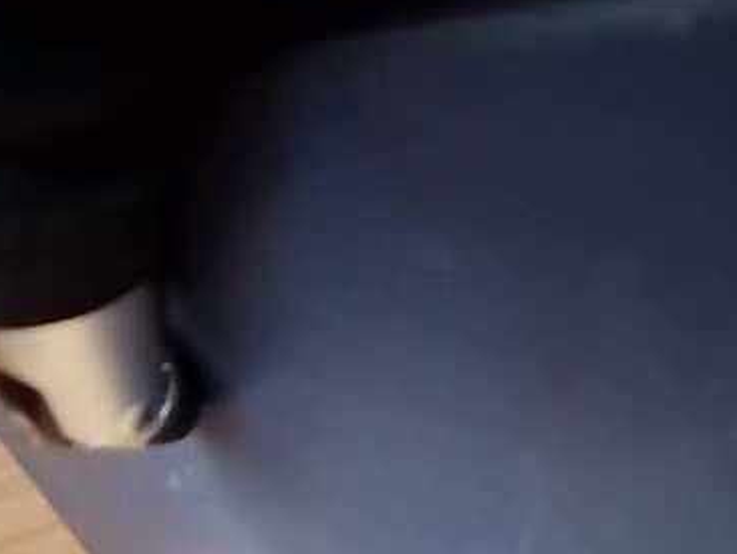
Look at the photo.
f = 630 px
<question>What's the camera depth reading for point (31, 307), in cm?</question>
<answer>8</answer>
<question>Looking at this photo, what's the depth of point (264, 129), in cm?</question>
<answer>7</answer>
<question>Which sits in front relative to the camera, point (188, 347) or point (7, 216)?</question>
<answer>point (7, 216)</answer>
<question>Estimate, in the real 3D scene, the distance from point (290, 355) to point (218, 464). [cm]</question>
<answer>4</answer>
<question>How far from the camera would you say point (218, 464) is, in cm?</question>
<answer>11</answer>
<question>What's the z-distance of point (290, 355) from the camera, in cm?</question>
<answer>8</answer>
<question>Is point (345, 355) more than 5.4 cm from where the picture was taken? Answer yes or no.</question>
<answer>yes</answer>
